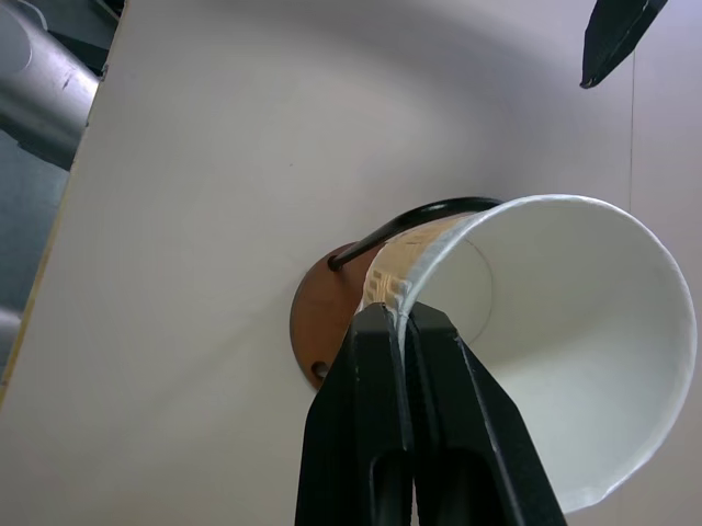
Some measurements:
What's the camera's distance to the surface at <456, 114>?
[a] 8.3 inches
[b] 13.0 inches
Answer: b
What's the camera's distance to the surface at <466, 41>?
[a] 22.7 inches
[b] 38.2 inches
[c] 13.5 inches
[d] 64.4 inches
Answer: c
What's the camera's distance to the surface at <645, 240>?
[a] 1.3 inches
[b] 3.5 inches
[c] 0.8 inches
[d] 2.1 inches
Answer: b
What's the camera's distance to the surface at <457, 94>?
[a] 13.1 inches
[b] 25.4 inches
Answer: a
